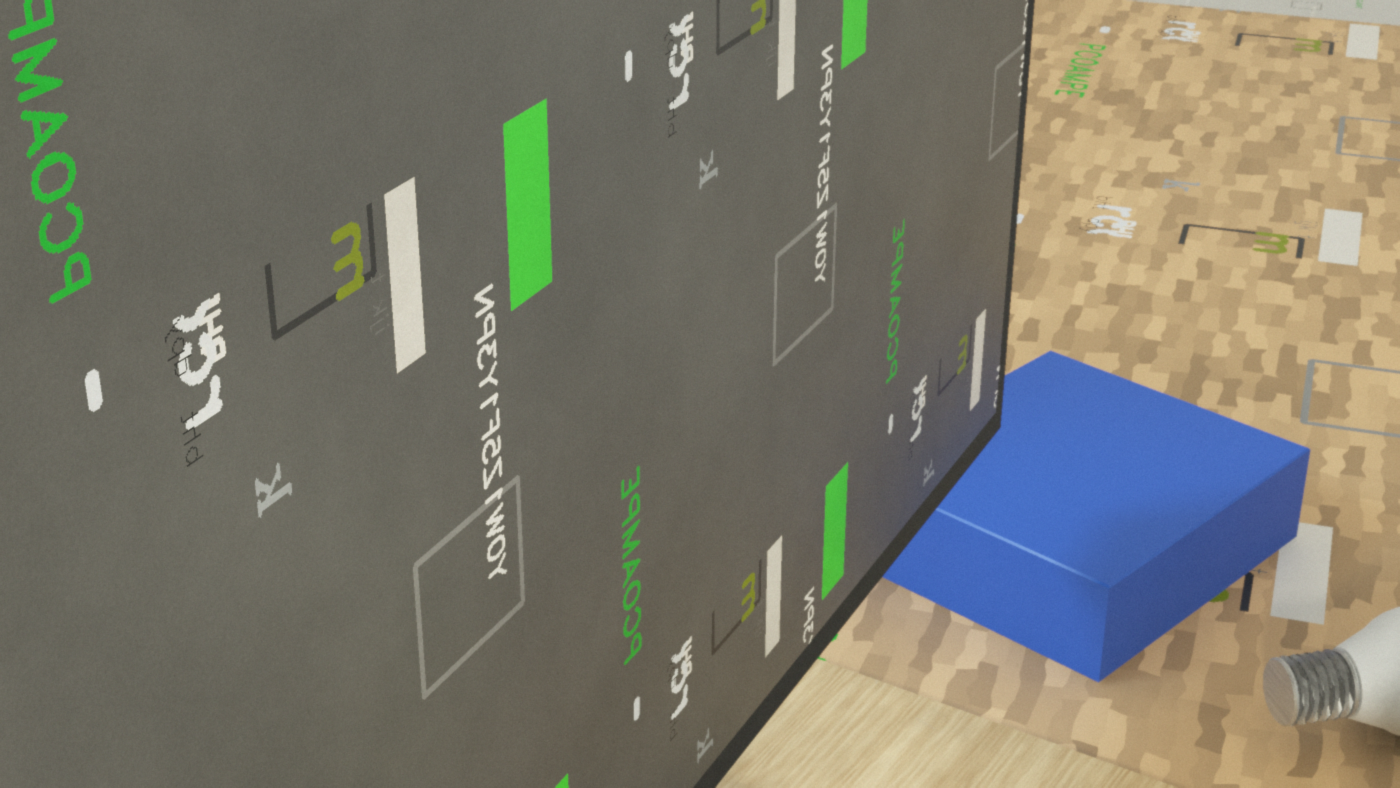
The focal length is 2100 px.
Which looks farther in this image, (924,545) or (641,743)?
(924,545)

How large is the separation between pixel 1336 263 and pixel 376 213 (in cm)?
87.8

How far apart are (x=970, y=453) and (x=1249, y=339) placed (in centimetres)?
36.4

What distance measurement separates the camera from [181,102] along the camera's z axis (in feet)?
1.060

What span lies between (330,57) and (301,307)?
0.043 metres

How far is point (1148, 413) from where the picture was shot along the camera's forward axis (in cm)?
90.5

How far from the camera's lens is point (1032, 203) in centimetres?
122.9

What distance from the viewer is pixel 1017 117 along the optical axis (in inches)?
28.36

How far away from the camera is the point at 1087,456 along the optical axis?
0.872 meters

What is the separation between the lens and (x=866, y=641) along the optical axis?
829mm

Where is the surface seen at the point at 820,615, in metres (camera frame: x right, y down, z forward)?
(0.037, 0.068, 0.646)

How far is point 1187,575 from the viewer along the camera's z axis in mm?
831

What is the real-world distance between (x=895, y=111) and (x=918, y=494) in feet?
0.507

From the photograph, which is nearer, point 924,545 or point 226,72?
point 226,72

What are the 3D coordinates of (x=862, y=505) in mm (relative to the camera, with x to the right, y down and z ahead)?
(51, 35, 660)

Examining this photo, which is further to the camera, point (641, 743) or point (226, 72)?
point (641, 743)

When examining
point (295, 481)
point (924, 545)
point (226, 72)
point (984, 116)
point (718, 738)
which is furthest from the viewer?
point (924, 545)

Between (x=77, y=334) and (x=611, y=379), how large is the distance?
0.181 meters

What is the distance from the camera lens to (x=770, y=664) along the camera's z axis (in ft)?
2.018

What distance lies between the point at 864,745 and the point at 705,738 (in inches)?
7.77

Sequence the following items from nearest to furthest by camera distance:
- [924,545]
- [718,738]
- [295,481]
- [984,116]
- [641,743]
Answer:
[295,481], [641,743], [718,738], [984,116], [924,545]

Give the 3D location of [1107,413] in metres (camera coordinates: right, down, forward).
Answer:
(0.176, 0.008, 0.905)

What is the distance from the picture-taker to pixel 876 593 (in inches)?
33.86
